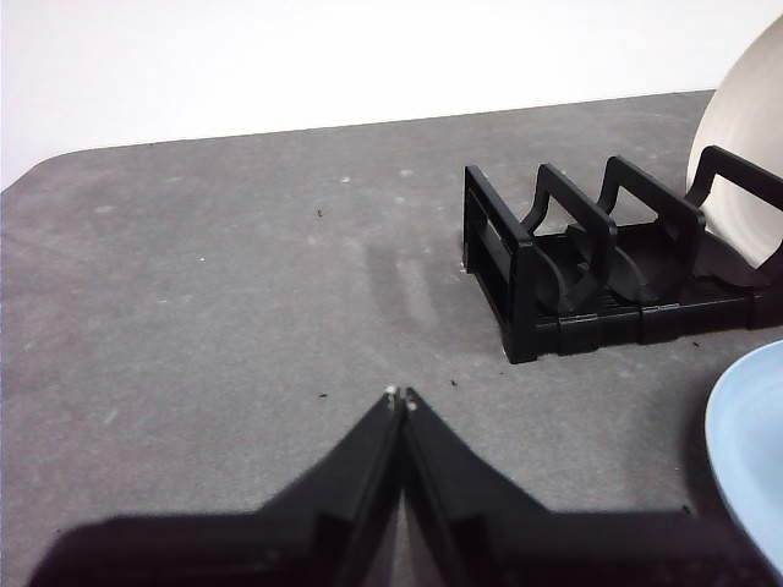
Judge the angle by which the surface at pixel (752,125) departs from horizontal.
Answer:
around 56 deg
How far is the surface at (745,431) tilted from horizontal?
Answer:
around 16 deg
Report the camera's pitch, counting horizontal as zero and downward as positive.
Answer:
around 33 deg
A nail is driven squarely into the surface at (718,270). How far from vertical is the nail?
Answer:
around 19 deg
